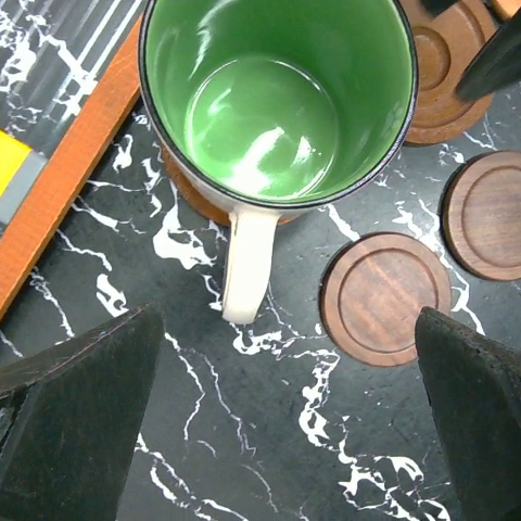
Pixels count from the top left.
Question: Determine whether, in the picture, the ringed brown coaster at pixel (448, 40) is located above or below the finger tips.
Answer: above

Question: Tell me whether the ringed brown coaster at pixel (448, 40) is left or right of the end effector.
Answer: right

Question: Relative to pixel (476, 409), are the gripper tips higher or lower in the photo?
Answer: higher

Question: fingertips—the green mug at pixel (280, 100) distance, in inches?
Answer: 6.1 in

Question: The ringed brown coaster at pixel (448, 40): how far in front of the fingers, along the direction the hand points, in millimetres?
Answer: 207 mm

